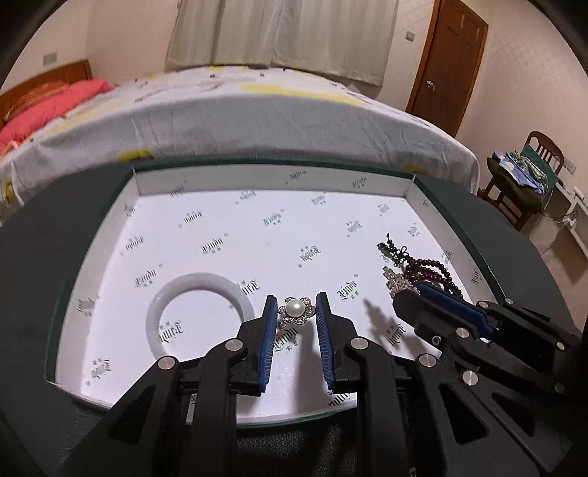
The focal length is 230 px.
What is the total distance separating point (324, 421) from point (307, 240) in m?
0.14

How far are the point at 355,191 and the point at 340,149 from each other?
17.5 centimetres

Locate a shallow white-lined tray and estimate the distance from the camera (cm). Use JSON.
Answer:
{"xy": [257, 185], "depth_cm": 22.3}

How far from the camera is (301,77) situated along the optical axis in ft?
2.68

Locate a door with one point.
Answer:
(452, 62)

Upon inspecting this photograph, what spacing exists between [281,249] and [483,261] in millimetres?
188

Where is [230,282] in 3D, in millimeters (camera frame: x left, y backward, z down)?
(44, -143, 25)

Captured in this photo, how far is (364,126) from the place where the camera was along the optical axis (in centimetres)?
36.6

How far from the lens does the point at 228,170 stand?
0.676ft

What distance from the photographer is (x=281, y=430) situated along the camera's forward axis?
89 mm

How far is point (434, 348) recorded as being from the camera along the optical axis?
131 millimetres

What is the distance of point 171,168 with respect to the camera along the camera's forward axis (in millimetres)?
190

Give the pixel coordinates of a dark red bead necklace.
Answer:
(433, 272)

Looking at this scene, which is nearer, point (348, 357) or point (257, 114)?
point (348, 357)

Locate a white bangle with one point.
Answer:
[206, 280]

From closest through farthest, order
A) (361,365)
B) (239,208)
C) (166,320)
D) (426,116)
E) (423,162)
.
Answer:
1. (361,365)
2. (166,320)
3. (239,208)
4. (423,162)
5. (426,116)

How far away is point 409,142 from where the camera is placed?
1.296 ft

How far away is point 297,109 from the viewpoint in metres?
0.34

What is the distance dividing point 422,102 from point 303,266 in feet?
7.42

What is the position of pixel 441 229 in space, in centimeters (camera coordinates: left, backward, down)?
(-15.9, -21.1, -1.7)

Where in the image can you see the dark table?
(55, 227)

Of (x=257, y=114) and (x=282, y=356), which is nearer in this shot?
(x=282, y=356)

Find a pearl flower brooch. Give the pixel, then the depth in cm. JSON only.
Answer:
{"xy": [294, 309], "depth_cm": 12.2}
